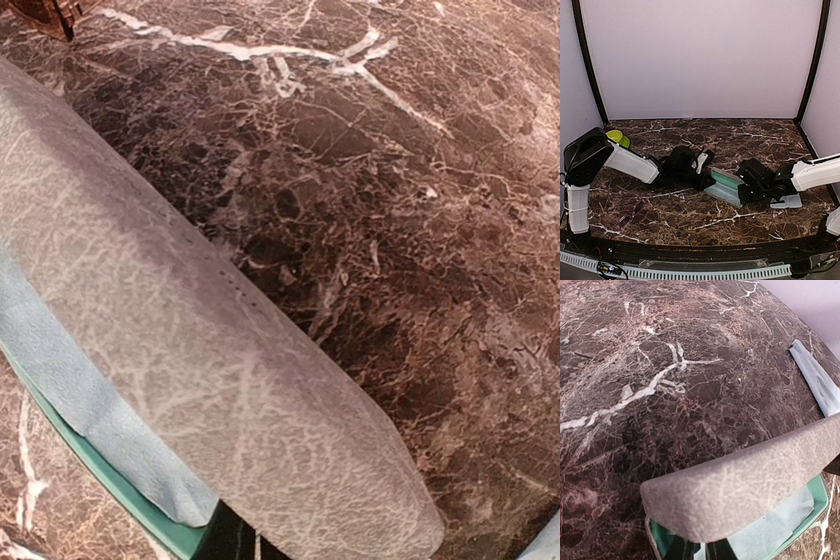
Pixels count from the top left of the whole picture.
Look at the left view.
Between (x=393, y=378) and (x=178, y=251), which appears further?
(x=393, y=378)

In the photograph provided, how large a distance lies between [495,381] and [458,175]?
7.6 cm

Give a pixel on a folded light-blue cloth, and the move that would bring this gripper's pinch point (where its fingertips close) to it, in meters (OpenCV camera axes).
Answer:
[70, 374], offset (-0.066, -0.020, 0.027)

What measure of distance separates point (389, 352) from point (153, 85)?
0.14 meters

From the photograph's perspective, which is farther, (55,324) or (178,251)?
(55,324)

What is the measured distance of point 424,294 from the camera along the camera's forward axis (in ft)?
0.43

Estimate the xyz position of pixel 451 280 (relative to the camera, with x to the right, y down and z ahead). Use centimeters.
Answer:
(6.0, 0.0, 13.1)

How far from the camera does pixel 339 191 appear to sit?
13.6 cm

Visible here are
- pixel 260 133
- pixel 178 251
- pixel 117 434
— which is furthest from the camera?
pixel 260 133

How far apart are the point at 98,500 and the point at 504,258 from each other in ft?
0.58

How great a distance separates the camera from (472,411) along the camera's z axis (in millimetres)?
125

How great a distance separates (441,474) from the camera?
123 mm

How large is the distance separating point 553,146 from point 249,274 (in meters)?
0.14

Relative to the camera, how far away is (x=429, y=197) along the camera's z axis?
0.442 feet

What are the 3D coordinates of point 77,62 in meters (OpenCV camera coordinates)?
(-0.091, -0.100, 0.148)

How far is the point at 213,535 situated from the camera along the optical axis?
6.3 cm

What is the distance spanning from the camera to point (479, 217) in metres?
0.13

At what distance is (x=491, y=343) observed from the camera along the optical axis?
0.13 m
